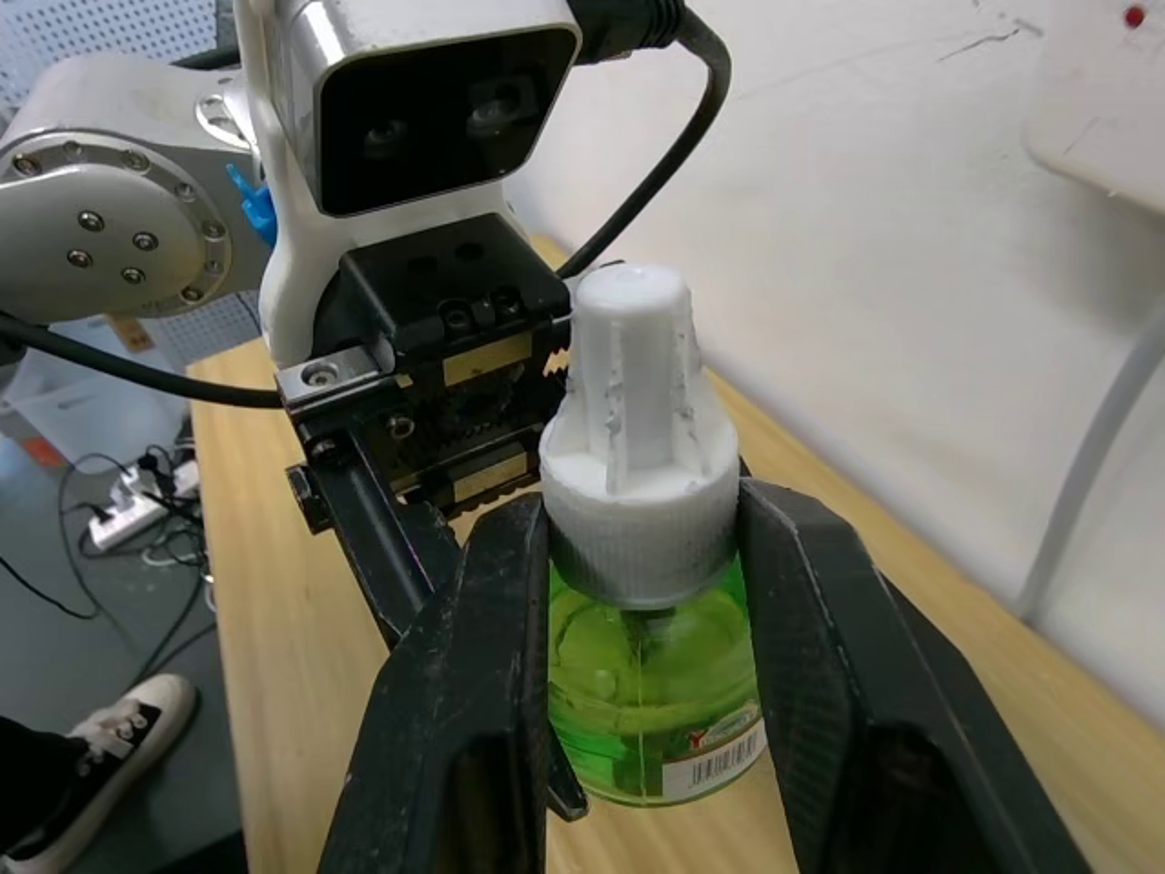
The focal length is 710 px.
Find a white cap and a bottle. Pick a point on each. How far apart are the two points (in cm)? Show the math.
White cap: at (641, 456), depth: about 8.3 cm
Bottle: at (658, 723), depth: about 9.9 cm
Offset in the image plane: about 3.8 cm
Depth offset = 9.9 - 8.3 = 1.6 cm
Total distance = sqrt(offset in the image plane^2 + depth offset^2) = sqrt(3.8^2 + 1.6^2) = 4.1 cm
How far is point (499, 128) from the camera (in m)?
0.116
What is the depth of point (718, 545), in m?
0.091
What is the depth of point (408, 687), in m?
0.064
